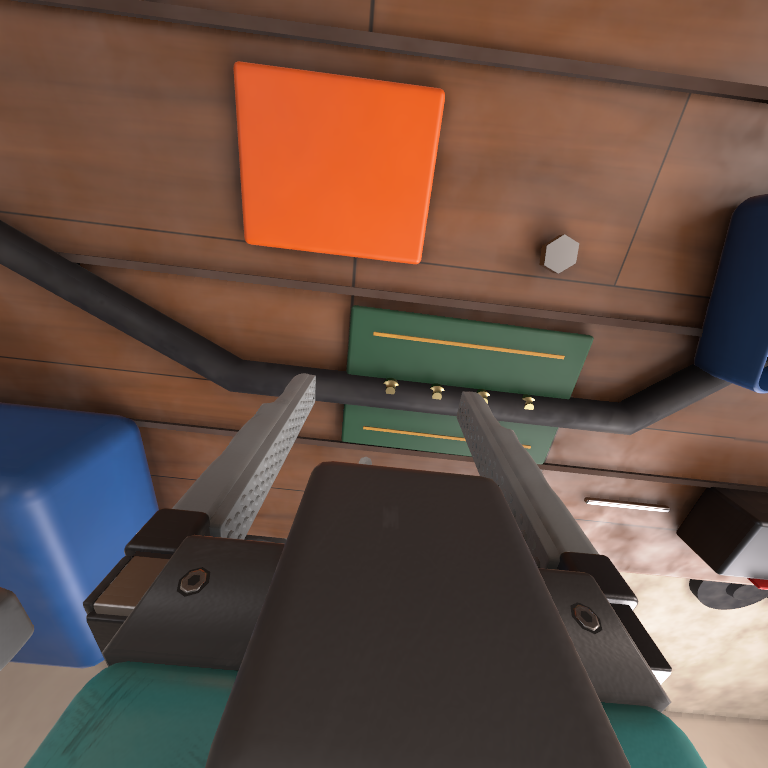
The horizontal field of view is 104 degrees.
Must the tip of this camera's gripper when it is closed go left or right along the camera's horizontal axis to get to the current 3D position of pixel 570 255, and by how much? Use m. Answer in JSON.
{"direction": "right", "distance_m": 0.133}

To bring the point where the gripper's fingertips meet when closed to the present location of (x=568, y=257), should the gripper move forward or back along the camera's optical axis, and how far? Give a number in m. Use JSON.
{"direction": "forward", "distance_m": 0.049}

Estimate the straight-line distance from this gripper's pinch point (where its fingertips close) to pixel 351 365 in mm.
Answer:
97

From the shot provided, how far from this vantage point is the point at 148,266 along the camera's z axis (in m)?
0.234

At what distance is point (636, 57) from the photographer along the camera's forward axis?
0.184 m

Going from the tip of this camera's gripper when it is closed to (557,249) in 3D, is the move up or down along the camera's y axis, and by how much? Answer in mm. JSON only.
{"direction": "up", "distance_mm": 103}

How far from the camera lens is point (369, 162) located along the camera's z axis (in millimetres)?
201

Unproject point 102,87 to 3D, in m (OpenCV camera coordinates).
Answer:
(-0.183, -0.193, 0.195)

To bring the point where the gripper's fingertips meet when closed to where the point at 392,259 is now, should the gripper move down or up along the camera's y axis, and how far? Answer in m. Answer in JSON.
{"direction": "up", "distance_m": 0.100}

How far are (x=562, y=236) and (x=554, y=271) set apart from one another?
23 millimetres

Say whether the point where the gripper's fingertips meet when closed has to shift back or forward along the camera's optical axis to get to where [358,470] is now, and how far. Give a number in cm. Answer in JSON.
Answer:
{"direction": "back", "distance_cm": 12.1}

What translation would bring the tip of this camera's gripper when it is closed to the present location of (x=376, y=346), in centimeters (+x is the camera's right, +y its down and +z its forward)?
(-0.8, -3.8, 8.2)

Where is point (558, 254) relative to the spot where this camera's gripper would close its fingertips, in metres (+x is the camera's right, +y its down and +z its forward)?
(0.124, -0.100, 0.048)

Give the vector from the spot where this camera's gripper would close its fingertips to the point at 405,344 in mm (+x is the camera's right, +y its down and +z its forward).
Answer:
(16, -40, 81)

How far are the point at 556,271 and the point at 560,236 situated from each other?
23 millimetres

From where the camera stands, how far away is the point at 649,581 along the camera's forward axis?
1479 mm

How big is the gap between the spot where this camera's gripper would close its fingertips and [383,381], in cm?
9.1

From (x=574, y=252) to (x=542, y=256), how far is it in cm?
2.1

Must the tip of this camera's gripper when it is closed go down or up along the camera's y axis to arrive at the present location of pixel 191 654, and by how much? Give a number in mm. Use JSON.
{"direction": "down", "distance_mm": 31}

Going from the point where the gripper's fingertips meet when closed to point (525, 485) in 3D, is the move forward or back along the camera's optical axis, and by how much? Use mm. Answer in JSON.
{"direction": "back", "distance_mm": 71}
